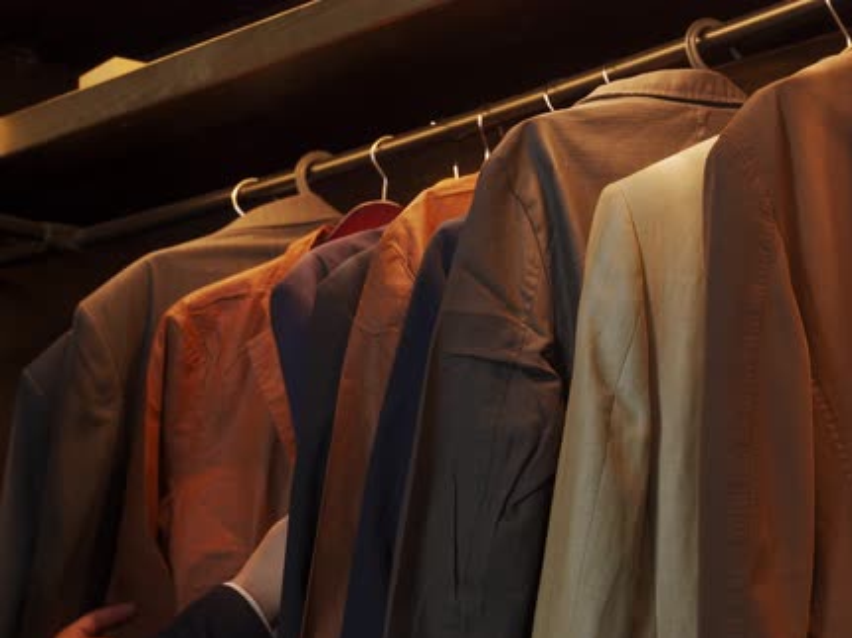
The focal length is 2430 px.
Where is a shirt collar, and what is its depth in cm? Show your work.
Pixel: (673, 87)
Endpoints: (578, 103), (744, 91)
Apparent size = sqrt((744 - 578)**2 + (103 - 91)**2) = 166 px
Actual size ~ 17.0 cm
Depth = focal length * actual size / apparent size = 2430 * 17.0 / 166 = 248.9 cm
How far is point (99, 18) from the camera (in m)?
3.66
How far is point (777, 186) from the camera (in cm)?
210.5
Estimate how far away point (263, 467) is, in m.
2.76
